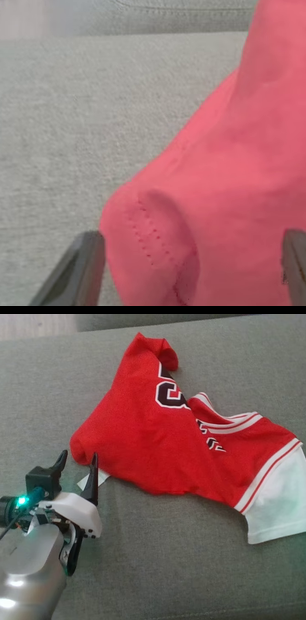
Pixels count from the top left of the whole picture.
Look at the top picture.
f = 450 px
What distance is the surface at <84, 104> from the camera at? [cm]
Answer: The distance from the camera to the surface at <84, 104> is 22.1 cm.
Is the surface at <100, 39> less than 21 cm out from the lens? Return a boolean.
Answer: False
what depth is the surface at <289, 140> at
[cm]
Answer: The distance between the lens and the surface at <289, 140> is 12.7 cm.
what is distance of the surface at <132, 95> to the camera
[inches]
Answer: The estimated depth of the surface at <132, 95> from the camera is 9.0 in.
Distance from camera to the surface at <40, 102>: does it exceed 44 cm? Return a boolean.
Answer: False
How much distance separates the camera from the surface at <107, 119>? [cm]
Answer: Relative to the camera, the surface at <107, 119> sits at a depth of 21.0 cm.
